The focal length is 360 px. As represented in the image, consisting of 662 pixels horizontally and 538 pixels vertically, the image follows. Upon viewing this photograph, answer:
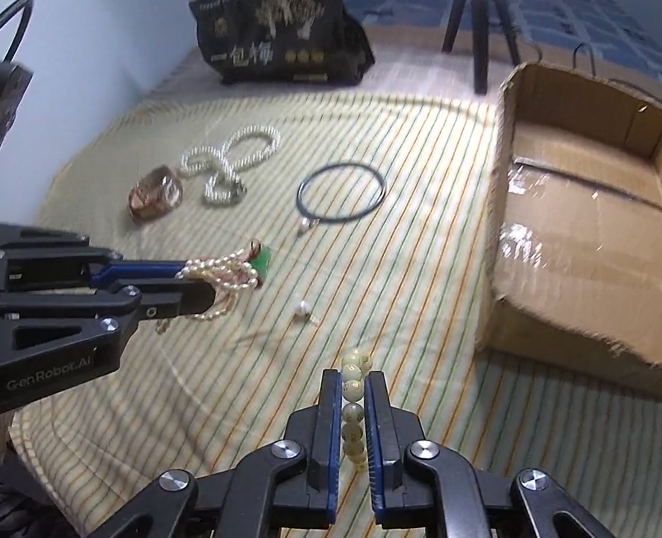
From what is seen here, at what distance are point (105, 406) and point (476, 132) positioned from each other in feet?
1.272

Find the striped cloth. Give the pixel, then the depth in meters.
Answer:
(402, 260), 0.232 meters

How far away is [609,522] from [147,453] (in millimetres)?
284

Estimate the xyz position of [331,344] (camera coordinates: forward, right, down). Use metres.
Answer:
(0.210, 0.000, 0.045)

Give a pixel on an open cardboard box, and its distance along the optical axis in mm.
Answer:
[600, 242], 201 mm

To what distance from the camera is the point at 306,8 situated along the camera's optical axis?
32.8 centimetres

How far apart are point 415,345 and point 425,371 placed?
0.016 metres

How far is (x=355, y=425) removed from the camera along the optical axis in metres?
0.113

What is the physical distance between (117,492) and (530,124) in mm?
454

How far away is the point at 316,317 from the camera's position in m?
0.223

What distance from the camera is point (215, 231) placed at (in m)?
0.285

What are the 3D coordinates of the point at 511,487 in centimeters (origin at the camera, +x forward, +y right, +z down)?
(6.2, 4.1, 4.9)

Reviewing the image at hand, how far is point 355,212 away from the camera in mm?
264

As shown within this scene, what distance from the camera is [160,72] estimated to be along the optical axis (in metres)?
0.550

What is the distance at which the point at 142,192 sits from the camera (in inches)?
12.45

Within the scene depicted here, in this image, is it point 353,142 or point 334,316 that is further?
point 353,142

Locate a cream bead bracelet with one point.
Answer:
[355, 405]

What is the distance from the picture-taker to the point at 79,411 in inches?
8.52

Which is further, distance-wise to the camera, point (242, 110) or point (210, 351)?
point (242, 110)

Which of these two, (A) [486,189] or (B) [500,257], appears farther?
(A) [486,189]
